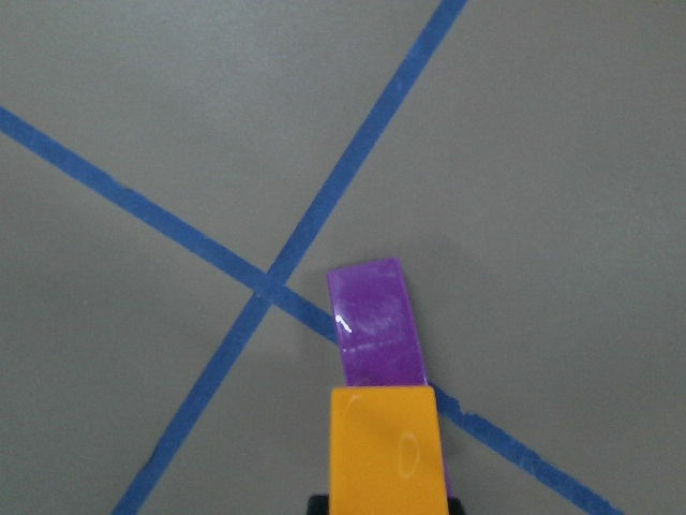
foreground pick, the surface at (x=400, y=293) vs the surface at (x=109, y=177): surface at (x=400, y=293)
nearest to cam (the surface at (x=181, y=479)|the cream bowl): not found
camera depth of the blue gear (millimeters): no blue gear in view
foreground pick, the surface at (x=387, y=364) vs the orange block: orange block
